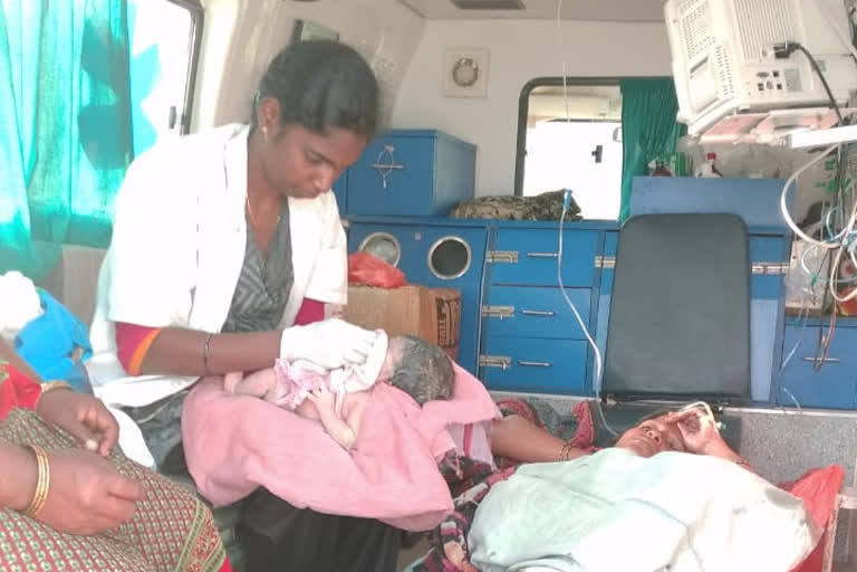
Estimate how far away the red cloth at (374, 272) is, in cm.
327.1
